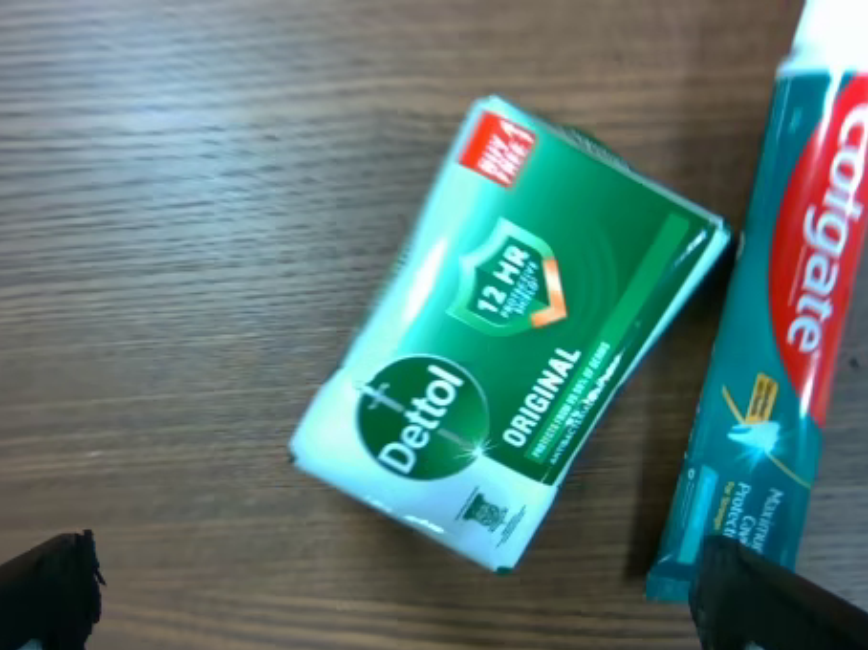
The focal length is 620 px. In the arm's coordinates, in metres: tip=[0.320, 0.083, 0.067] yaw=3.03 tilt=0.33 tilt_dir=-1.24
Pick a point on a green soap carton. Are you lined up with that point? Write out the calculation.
Green soap carton: pixel (561, 251)
Spot straight below the gripper: (422, 472)
Offset right in the picture ≈ 0.027 m
Offset up in the picture ≈ 0.048 m
Picture right, in the arm's axes = (cos(yaw), sin(yaw)) = (cos(3.03), sin(3.03)) = (-0.994, 0.111)
Picture up, in the arm's axes = (-sin(yaw), cos(yaw)) = (-0.111, -0.994)
Move = offset right · picture right + offset up · picture up = 0.027 · (-0.994, 0.111) + 0.048 · (-0.111, -0.994) = (-0.032, -0.045) m
New position = tip + move = (0.320, 0.083) + (-0.032, -0.045) = (0.288, 0.038) m
Distance to move = √((-0.032)² + (-0.045)²) = 0.055 m
Lined up (within 0.02 m)? 0.055 ≥ 0.02, so no
